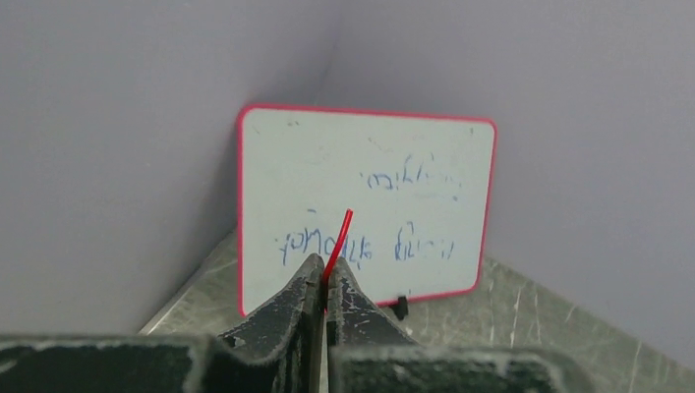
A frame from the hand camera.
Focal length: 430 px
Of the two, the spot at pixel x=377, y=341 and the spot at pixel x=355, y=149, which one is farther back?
the spot at pixel x=355, y=149
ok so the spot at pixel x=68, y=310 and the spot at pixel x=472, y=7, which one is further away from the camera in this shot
the spot at pixel x=472, y=7
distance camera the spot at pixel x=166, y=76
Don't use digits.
fifteen inches
